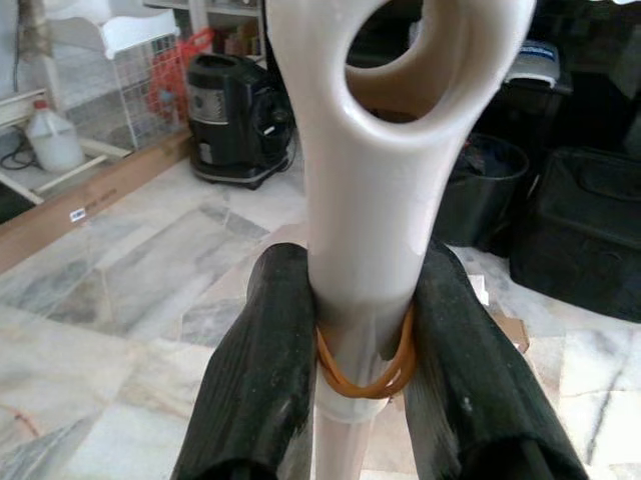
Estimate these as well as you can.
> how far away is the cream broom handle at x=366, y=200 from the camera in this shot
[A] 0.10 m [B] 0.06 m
B
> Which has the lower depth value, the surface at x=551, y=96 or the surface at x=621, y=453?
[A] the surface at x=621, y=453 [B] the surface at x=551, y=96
A
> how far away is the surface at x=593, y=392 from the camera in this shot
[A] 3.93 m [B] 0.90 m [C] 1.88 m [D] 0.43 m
B
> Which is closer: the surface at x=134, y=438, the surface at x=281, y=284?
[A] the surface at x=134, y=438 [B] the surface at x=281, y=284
B
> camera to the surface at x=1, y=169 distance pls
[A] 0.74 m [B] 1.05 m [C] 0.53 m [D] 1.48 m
D
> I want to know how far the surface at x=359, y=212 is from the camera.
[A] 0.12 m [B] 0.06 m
B
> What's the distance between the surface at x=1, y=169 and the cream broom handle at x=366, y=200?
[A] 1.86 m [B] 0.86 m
A
